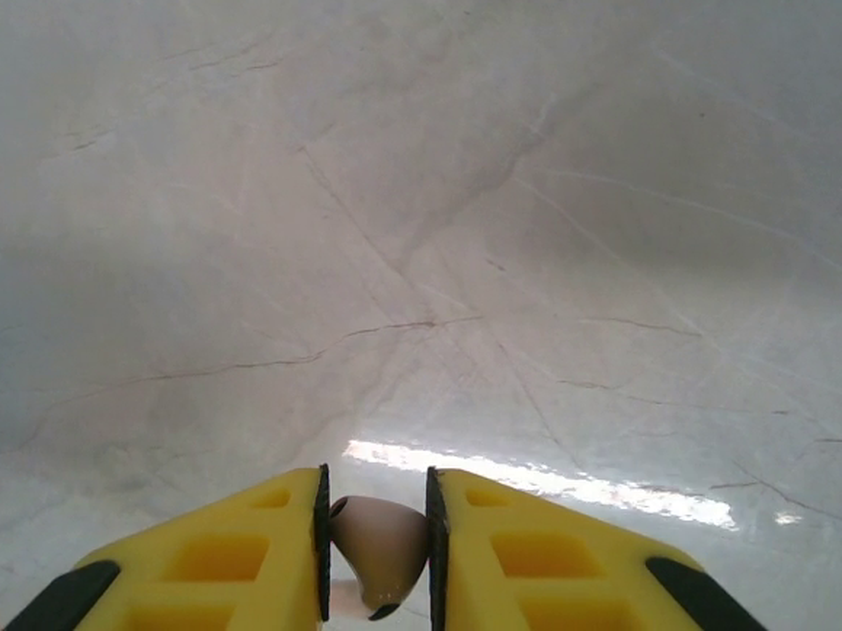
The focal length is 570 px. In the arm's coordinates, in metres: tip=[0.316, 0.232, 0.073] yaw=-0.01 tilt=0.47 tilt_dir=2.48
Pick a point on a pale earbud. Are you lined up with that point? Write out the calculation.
Pale earbud: pixel (381, 535)
Where the gripper would land: (378, 499)
Offset right in the image ≈ 0.002 m
Offset up in the image ≈ -0.004 m
Image right, in the arm's axes = (cos(yaw), sin(yaw)) = (cos(-0.01), sin(-0.01)) = (1.000, -0.010)
Image up, in the arm's axes = (-sin(yaw), cos(yaw)) = (0.010, 1.000)
Move = offset right × image right + offset up × image up = 0.002 × (1.000, -0.010) + (-0.004) × (0.010, 1.000) = (0.002, -0.004) m
New position = tip + move = (0.316, 0.232) + (0.002, -0.004) = (0.318, 0.228) m
Distance to move = √(0.002² + (-0.004)²) = 0.004 m
Lined up (within 0.02 m)? 0.004 < 0.02, so yes
